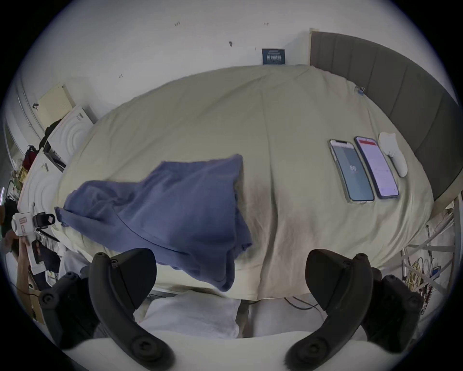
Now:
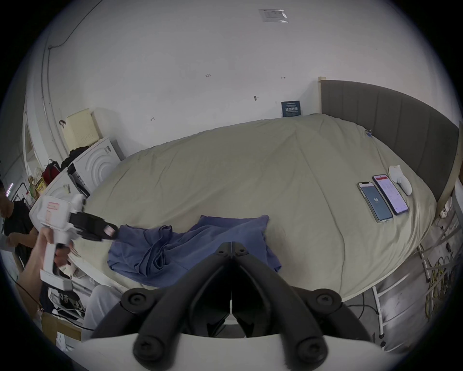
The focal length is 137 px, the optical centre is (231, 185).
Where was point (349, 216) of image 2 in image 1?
[301, 182]
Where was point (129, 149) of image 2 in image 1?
[101, 111]
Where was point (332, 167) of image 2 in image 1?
[297, 115]
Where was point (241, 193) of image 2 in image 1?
[169, 143]
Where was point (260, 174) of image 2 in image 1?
[198, 120]
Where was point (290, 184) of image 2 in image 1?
[228, 130]
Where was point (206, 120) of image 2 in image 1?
[175, 70]
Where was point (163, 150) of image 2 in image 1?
[128, 106]
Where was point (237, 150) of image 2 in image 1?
[189, 96]
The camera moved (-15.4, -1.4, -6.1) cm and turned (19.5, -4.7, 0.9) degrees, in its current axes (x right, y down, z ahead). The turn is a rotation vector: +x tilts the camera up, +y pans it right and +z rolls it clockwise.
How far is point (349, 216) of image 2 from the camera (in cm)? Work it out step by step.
Match in image 1: (301, 182)
Lens distortion: too large to triangulate
Depth by eye: about 24.3 cm
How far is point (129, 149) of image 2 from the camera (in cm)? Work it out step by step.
Match in image 1: (101, 111)
Lens distortion: too large to triangulate
Depth by eye: about 130.2 cm
